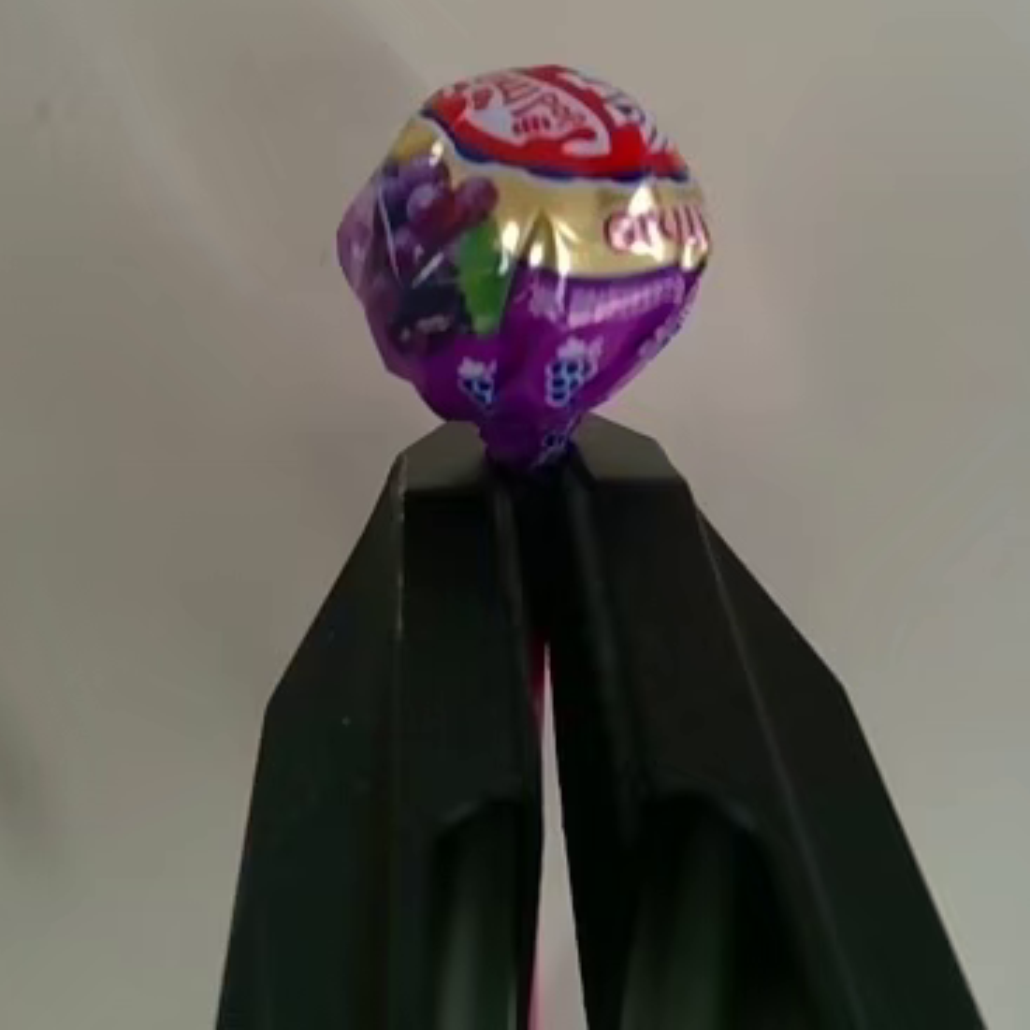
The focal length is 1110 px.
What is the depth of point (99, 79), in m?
0.137
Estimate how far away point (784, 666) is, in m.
0.068
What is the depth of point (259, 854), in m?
0.061
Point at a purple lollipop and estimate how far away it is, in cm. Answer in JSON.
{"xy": [529, 262], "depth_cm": 7.7}
